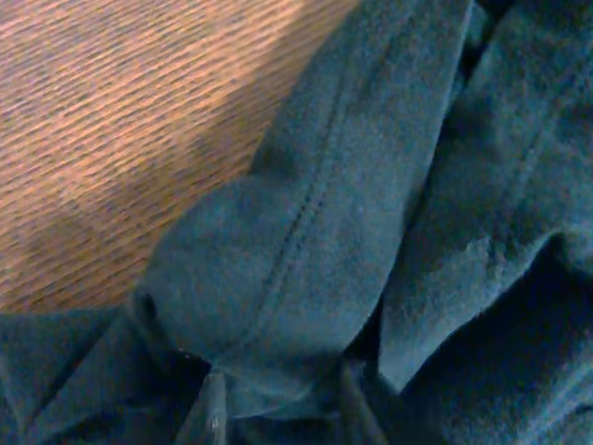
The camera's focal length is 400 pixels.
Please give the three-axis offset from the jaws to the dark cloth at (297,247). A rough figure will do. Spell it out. right zero centimetres, up three centimetres and forward zero centimetres
